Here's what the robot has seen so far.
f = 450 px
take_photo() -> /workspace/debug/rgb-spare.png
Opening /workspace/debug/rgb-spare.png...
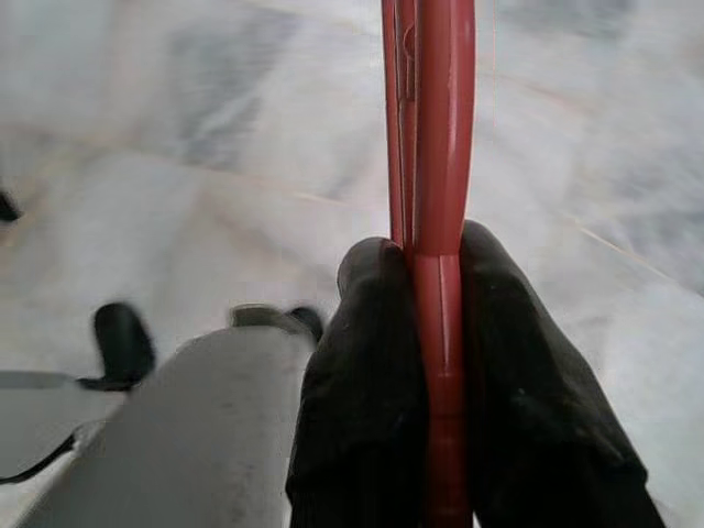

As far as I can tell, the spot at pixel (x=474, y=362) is 6.3 cm from the camera.
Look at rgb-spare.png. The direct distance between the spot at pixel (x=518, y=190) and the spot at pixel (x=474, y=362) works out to 66.7 cm.
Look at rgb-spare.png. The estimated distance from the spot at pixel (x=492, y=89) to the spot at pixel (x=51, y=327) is 71.7 cm.
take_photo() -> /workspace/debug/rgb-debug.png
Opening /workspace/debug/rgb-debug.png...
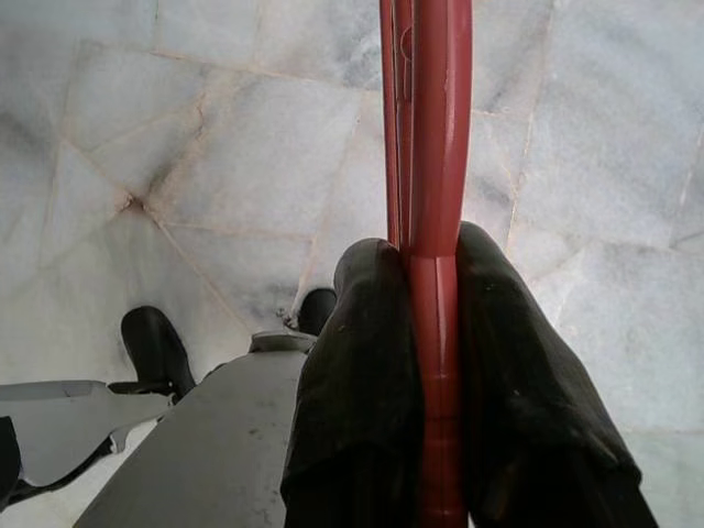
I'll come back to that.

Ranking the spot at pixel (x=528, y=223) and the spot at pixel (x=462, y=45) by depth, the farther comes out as the spot at pixel (x=528, y=223).
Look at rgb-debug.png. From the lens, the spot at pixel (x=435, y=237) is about 7.1 cm away.
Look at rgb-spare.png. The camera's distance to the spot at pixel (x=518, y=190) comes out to 67.7 cm.
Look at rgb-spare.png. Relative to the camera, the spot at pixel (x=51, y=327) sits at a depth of 59.8 cm.
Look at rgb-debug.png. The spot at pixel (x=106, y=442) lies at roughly 43.2 cm from the camera.
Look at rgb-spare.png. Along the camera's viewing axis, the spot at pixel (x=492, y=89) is 67.8 cm out.
